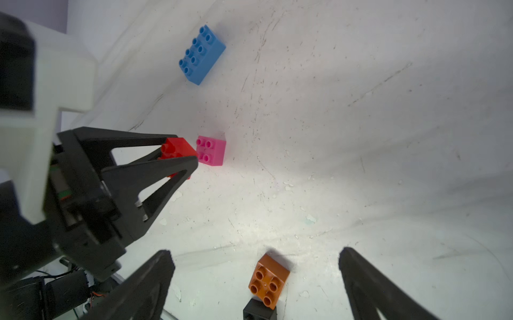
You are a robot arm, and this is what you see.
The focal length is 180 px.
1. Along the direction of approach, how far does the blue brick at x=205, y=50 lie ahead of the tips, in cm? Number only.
21.0
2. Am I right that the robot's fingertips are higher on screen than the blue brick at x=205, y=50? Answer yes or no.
No.
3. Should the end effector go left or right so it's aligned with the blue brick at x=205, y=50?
left
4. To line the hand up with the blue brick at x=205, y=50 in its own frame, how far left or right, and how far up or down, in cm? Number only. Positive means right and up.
(-6.5, +9.9)
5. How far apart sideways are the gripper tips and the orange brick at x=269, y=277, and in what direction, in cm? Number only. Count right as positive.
+1.6
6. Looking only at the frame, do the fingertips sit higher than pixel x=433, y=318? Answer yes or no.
Yes.
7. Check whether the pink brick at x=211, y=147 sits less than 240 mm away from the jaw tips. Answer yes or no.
Yes.
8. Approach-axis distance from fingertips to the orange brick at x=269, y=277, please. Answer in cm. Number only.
5.1
